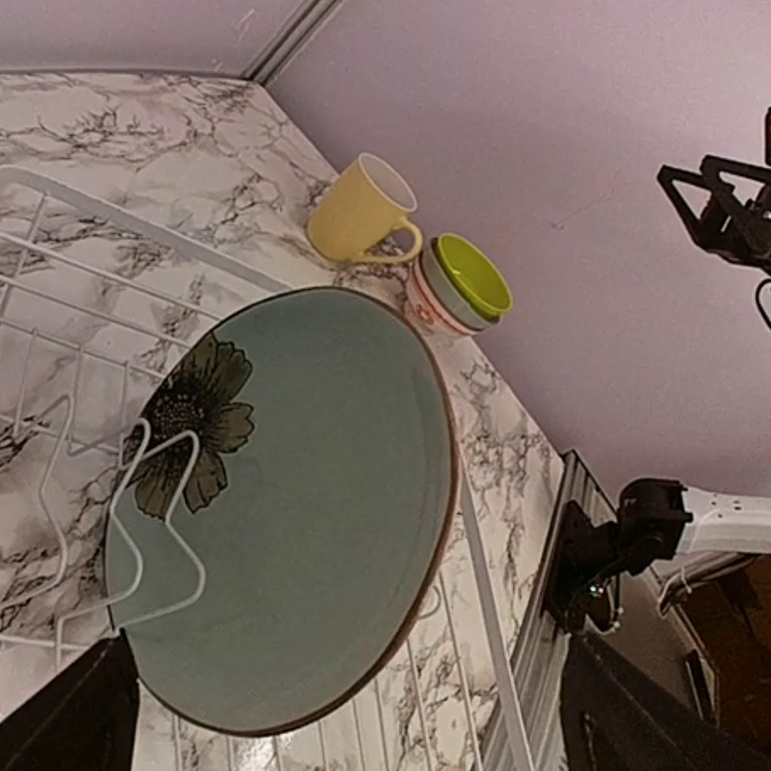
Need to know: does aligning with the plate @ (318, 503) require a leftward move of the jaws?
Yes
Ignoring left-right and up-down, how far ahead of the fingers along the gripper's pointing direction is the rack @ (34, 347)? [cm]
23.3
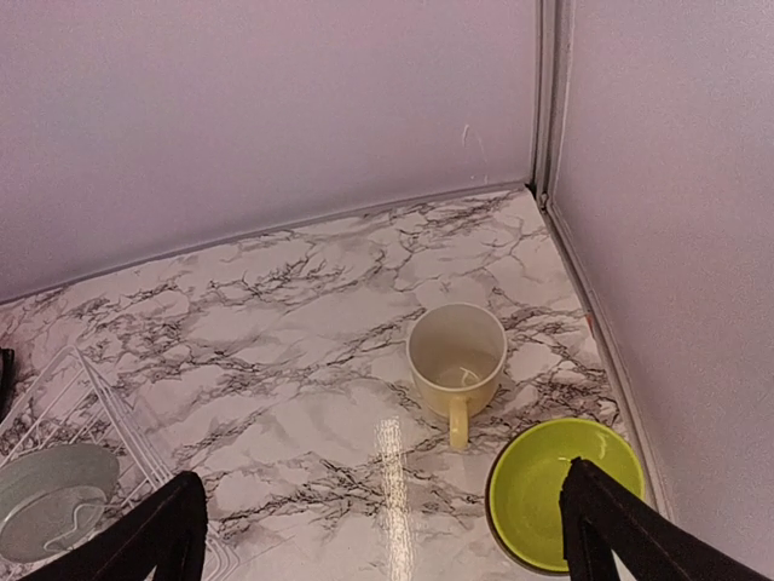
Need to know: does aligning with the plate @ (55, 489) require a leftward move of the jaws?
Yes
Ignoring left-right and up-down, how far ahead of the fingers along the gripper's pointing direction is the lime-green bowl @ (527, 475)? [cm]
12.9
